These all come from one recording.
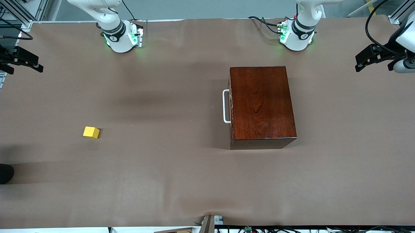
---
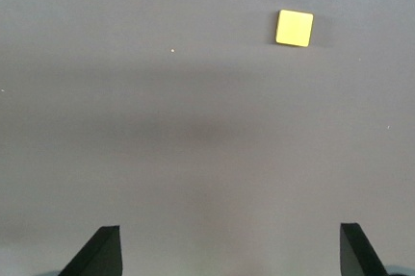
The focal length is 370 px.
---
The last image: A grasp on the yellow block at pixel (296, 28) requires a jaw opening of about 5 cm.
